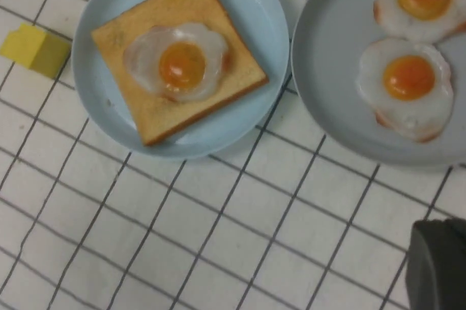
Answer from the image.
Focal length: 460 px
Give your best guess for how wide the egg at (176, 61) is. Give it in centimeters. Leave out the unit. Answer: 8.3
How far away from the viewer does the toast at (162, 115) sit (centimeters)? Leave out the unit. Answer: 37.9
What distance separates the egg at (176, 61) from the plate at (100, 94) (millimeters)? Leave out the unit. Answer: 85
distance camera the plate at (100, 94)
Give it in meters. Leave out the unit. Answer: 0.408
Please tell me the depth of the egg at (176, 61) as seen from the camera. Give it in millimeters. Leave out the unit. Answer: 372
